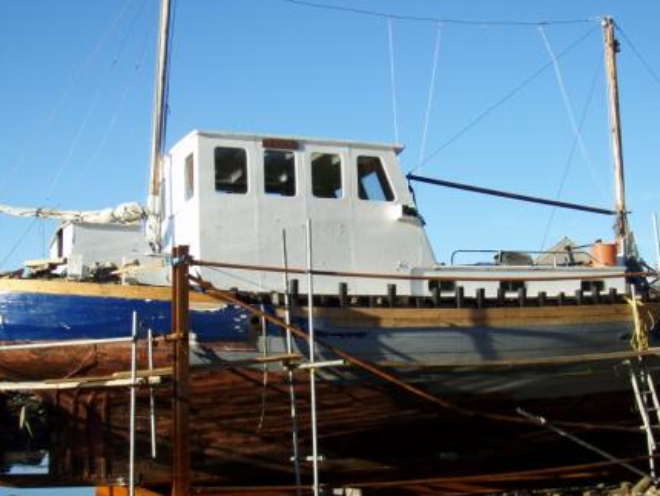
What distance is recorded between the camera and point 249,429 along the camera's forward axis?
45.0 feet

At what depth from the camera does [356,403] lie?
45.8 feet

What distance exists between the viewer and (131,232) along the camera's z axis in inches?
652

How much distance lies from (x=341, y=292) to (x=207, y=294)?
7.01 ft

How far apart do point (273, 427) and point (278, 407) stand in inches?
13.6

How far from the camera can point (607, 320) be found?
15396mm

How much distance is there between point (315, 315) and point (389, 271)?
2.18m

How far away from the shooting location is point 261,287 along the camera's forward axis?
14.7m

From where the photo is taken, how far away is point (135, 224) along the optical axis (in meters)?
16.6

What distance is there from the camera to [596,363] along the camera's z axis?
15.3m

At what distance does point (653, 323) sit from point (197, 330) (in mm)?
7498

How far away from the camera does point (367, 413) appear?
1409cm

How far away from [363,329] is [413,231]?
262 centimetres

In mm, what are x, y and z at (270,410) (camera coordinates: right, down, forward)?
(-858, 2367, 13679)

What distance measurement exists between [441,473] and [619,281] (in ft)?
16.1

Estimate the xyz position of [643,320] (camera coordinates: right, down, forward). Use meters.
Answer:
(5.19, 1.19, 15.42)

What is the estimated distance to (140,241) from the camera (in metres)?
16.6

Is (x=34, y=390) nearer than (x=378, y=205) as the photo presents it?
Yes

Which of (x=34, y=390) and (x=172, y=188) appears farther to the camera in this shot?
(x=172, y=188)

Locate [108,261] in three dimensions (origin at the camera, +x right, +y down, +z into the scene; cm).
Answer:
(-374, 24, 1599)
